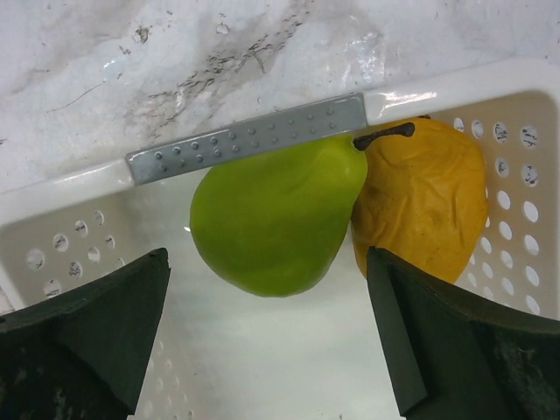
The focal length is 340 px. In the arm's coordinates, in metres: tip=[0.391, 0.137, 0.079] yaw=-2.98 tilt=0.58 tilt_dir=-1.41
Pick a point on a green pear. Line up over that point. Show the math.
Green pear: at (271, 212)
Going straight down, the gripper lands at: (269, 257)
Error right in the image ≈ 0.002 m
Error up in the image ≈ 0.023 m
Image right, in the arm's axes = (cos(yaw), sin(yaw)) = (cos(-2.98), sin(-2.98)) = (-0.987, -0.161)
Image up, in the arm's axes = (-sin(yaw), cos(yaw)) = (0.161, -0.987)
Move = error right × image right + error up × image up = 0.002 × (-0.987, -0.161) + 0.023 × (0.161, -0.987) = (0.002, -0.023) m
Target = tip + move = (0.391, 0.137) + (0.002, -0.023) = (0.393, 0.114) m
Distance to move = √(0.002² + (-0.023)²) = 0.023 m
Lined up before the move (within 0.02 m)? 0.023 ≥ 0.02, so no
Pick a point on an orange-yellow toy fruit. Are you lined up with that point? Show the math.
Orange-yellow toy fruit: at (421, 207)
Going straight down, the gripper lands at: (269, 257)
Error right in the image ≈ 0.064 m
Error up in the image ≈ 0.021 m
Image right, in the arm's axes = (cos(yaw), sin(yaw)) = (cos(-2.98), sin(-2.98)) = (-0.987, -0.161)
Image up, in the arm's axes = (-sin(yaw), cos(yaw)) = (0.161, -0.987)
Move = error right × image right + error up × image up = 0.064 × (-0.987, -0.161) + 0.021 × (0.161, -0.987) = (-0.060, -0.031) m
Target = tip + move = (0.391, 0.137) + (-0.060, -0.031) = (0.331, 0.106) m
Distance to move = √((-0.060)² + (-0.031)²) = 0.068 m
Lined up (within 0.02 m)? 0.068 ≥ 0.02, so no
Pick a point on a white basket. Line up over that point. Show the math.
White basket: at (238, 354)
Going straight down, the gripper lands at: (269, 257)
Error right in the image ≈ -0.028 m
Error up in the image ≈ -0.103 m
Image right, in the arm's axes = (cos(yaw), sin(yaw)) = (cos(-2.98), sin(-2.98)) = (-0.987, -0.161)
Image up, in the arm's axes = (-sin(yaw), cos(yaw)) = (0.161, -0.987)
Move = error right × image right + error up × image up = -0.028 × (-0.987, -0.161) + (-0.103) × (0.161, -0.987) = (0.011, 0.106) m
Target = tip + move = (0.391, 0.137) + (0.011, 0.106) = (0.402, 0.243) m
Distance to move = √(0.011² + 0.106²) = 0.107 m
Lined up before the move (within 0.02 m)? 0.107 ≥ 0.02, so no
